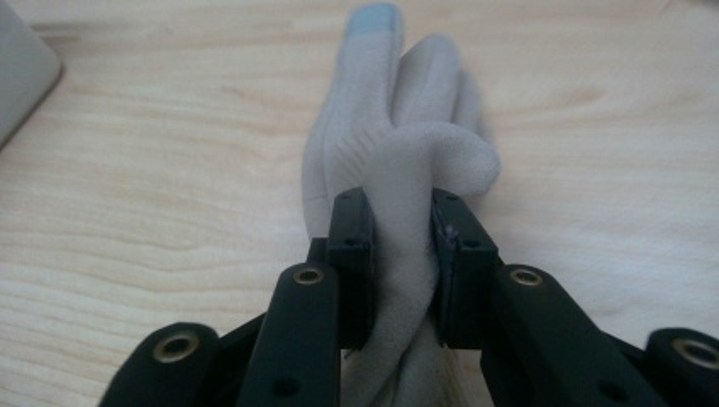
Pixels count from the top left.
Q: How far away from the viewer does the spot at column 363, row 267 sit, in cm? Use a full sentence.
A: The spot at column 363, row 267 lies at roughly 7.2 cm from the camera.
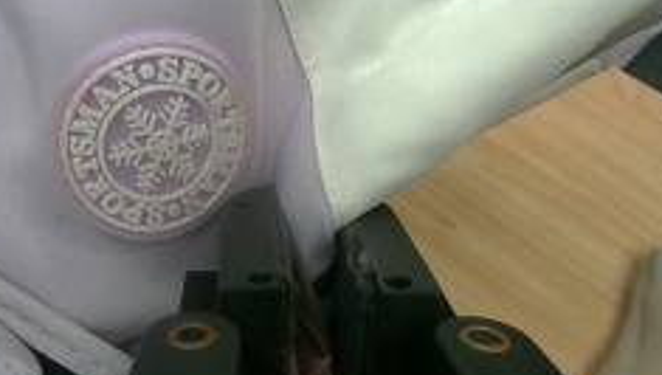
Q: How far away from the viewer does the spot at column 142, row 83 sit, in cm? Use a full sentence.
A: The spot at column 142, row 83 lies at roughly 8.4 cm from the camera.
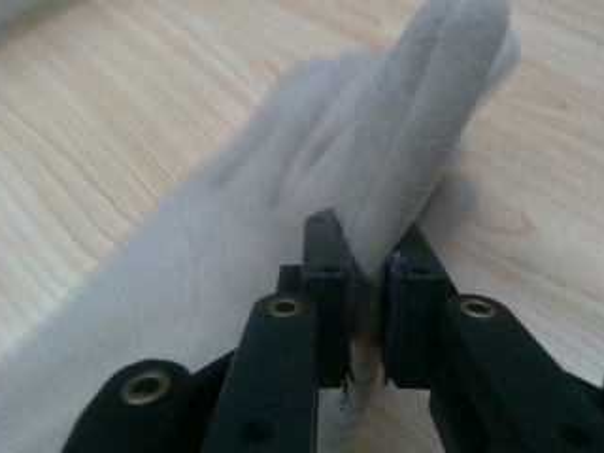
Q: How far away from the viewer does the spot at column 76, row 110 sit, in cm? Use a full sentence.
A: The spot at column 76, row 110 lies at roughly 19.6 cm from the camera.
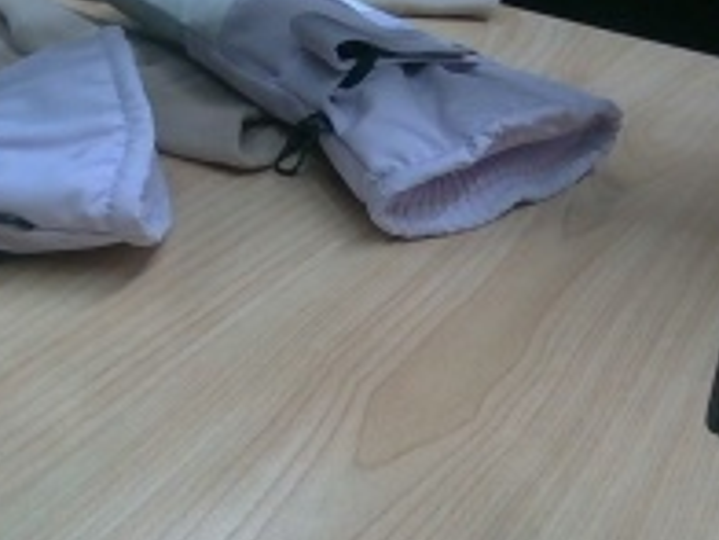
Q: How far away from the viewer does the spot at column 625, row 56 sit, in cm? Use a full sentence.
A: The spot at column 625, row 56 lies at roughly 43.4 cm from the camera.
